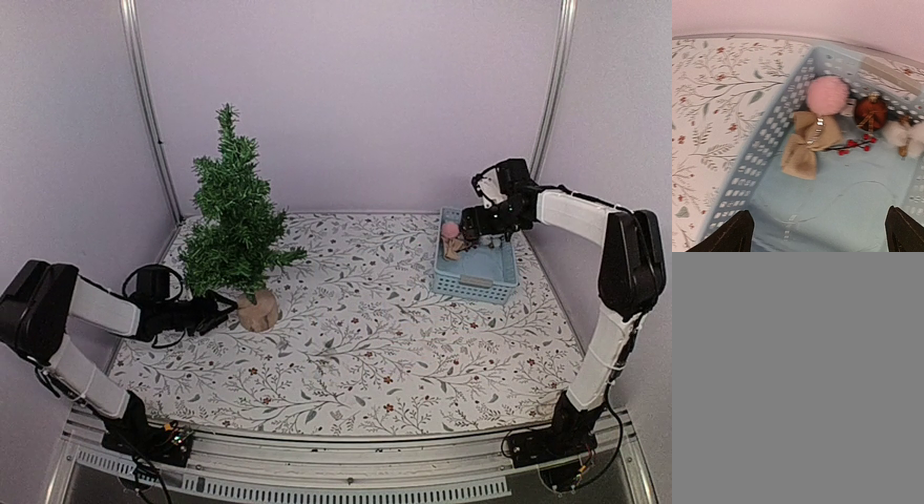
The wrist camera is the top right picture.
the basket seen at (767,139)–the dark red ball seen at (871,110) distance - 134 mm
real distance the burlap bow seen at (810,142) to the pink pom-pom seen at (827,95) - 64 mm
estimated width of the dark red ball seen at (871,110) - 49 mm
